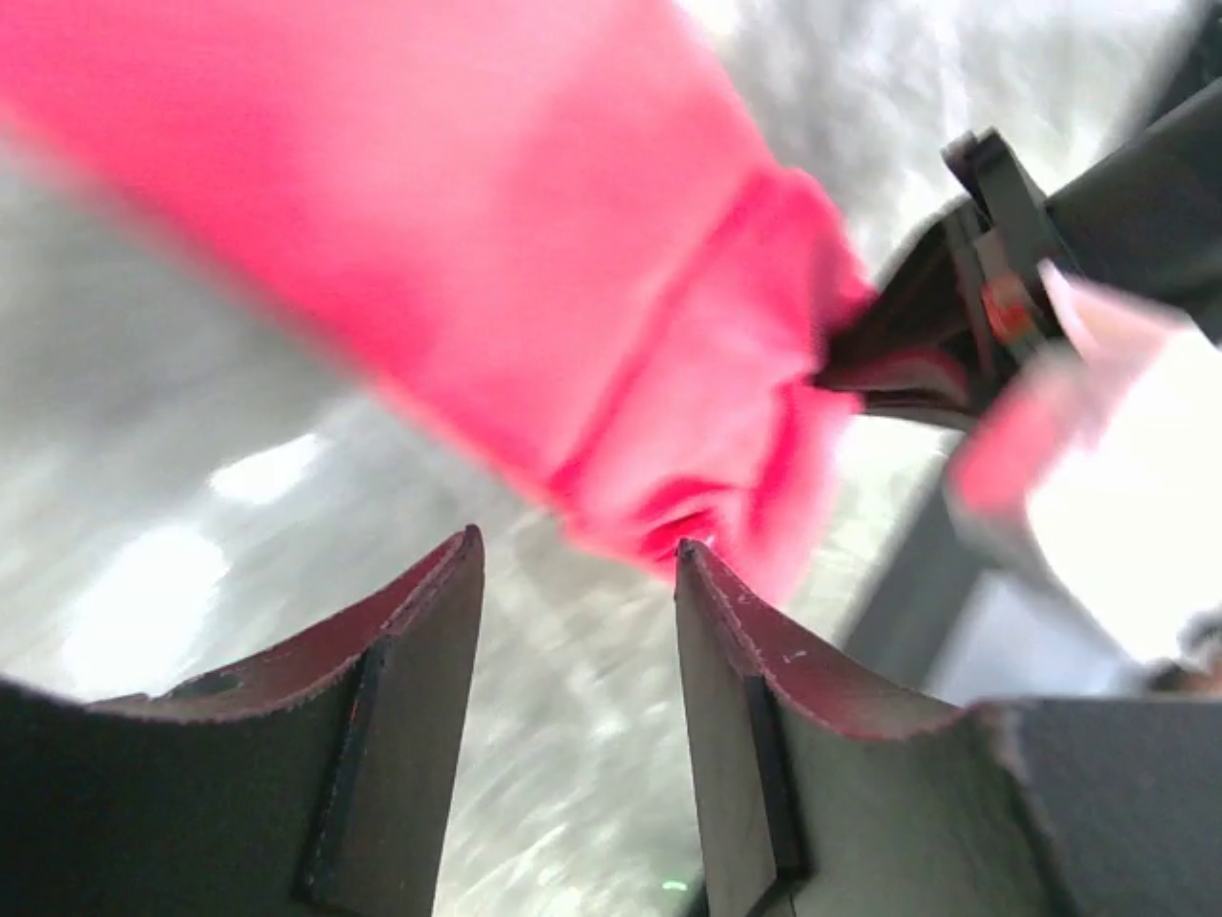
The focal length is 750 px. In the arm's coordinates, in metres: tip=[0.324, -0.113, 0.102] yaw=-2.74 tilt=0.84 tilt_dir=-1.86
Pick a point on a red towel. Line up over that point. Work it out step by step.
Red towel: pixel (524, 205)
Where the gripper would land: (415, 456)
Gap right in the picture ≈ 0.035 m
Gap up in the picture ≈ 0.071 m
Picture right, in the arm's axes = (cos(yaw), sin(yaw)) = (cos(-2.74), sin(-2.74)) = (-0.920, -0.391)
Picture up, in the arm's axes = (-sin(yaw), cos(yaw)) = (0.391, -0.920)
Move = gap right · picture right + gap up · picture up = 0.035 · (-0.920, -0.391) + 0.071 · (0.391, -0.920) = (-0.004, -0.079) m
Target = tip + move = (0.324, -0.113) + (-0.004, -0.079) = (0.320, -0.192) m
Length of the move = √((-0.004)² + (-0.079)²) = 0.079 m
Lined up to begin with (within 0.02 m)? 0.079 ≥ 0.02, so no
